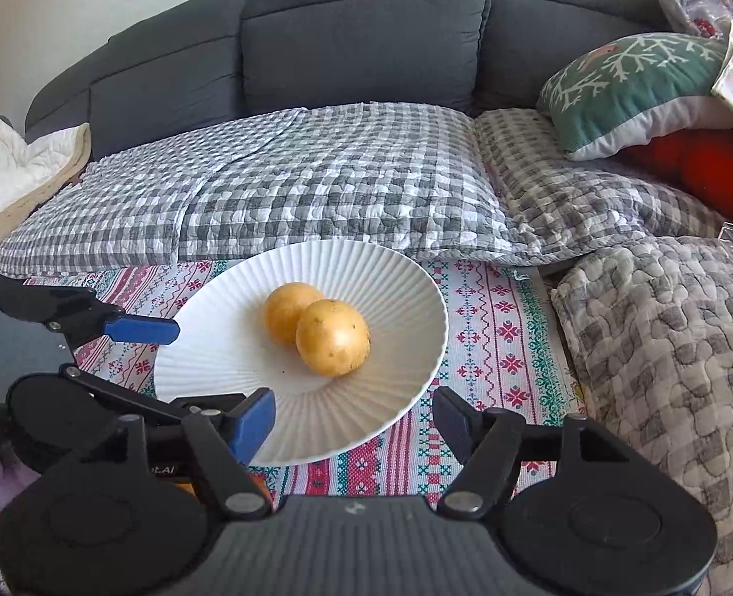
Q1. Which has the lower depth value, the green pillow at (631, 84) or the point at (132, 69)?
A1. The green pillow at (631, 84).

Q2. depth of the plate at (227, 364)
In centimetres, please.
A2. 26.6 cm.

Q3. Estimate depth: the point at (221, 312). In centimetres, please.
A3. 29.6 cm.

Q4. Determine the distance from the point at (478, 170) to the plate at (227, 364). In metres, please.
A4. 0.382 m.

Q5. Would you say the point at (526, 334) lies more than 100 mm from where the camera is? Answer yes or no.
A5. Yes.

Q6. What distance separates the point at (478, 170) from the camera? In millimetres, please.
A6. 452 mm.

